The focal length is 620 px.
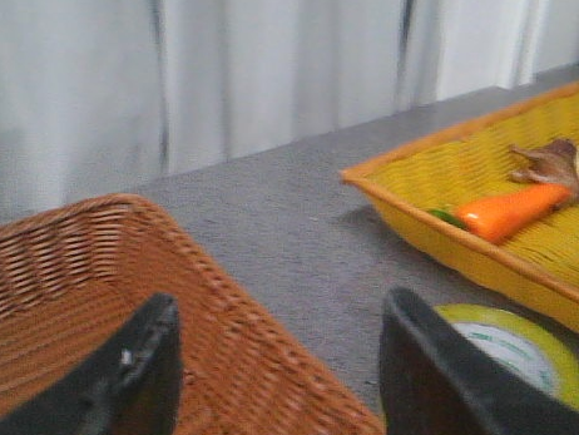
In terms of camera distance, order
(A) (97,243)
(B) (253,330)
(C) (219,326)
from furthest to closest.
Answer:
1. (A) (97,243)
2. (C) (219,326)
3. (B) (253,330)

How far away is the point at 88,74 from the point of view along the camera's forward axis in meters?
0.554

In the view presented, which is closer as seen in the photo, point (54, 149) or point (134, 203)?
point (134, 203)

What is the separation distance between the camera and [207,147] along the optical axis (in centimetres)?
68.3

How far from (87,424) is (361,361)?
375 mm

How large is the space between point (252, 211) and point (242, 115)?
0.150m

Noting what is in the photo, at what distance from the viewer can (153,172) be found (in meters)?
0.651

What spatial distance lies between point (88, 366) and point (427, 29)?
798 millimetres

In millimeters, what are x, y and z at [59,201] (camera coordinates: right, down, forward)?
(-228, -16, 611)

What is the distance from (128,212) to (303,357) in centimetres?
21.0

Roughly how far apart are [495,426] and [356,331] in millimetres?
391

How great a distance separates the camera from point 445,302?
481 mm

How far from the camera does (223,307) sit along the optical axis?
385 mm

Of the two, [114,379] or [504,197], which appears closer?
[114,379]

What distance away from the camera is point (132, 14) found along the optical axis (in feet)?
1.829

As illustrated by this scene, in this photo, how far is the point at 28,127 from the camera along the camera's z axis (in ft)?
1.893

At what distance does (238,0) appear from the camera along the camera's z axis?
0.636 meters

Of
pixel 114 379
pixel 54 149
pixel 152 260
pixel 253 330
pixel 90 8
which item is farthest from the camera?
pixel 54 149

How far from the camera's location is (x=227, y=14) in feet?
2.063

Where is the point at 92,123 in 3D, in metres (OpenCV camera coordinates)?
(-0.187, -0.089, 0.579)

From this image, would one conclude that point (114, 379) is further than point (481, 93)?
No

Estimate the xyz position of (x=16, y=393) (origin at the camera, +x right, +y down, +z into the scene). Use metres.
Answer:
(-0.169, 0.108, 0.389)

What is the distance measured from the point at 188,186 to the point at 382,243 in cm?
22.1
